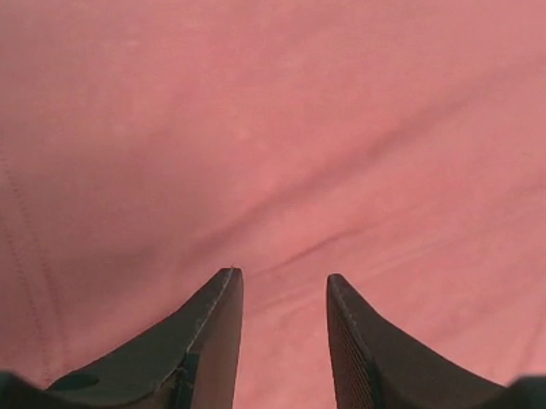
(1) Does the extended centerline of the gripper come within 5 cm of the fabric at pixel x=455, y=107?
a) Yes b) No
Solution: b)
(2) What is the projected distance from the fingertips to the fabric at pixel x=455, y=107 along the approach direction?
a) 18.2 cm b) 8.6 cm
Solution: b)
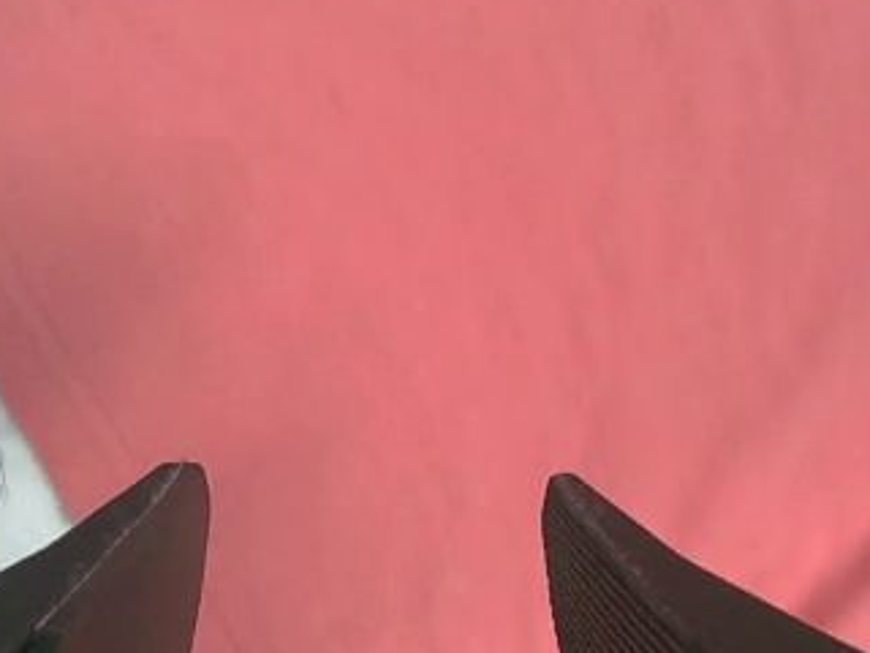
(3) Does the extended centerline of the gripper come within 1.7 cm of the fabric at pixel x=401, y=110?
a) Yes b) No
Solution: b)
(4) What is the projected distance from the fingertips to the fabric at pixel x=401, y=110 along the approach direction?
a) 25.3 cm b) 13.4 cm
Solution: b)
